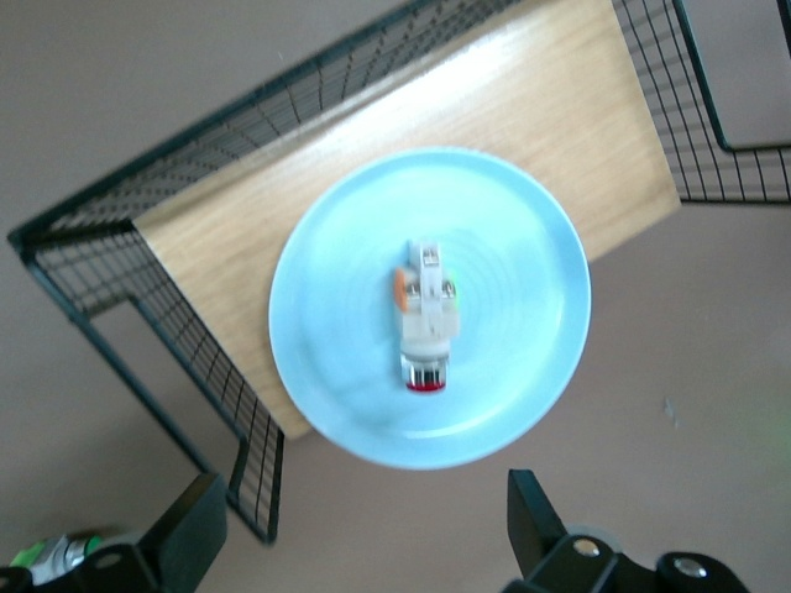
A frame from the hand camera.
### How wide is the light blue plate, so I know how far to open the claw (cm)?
18.9 cm

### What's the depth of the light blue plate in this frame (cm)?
28.8 cm

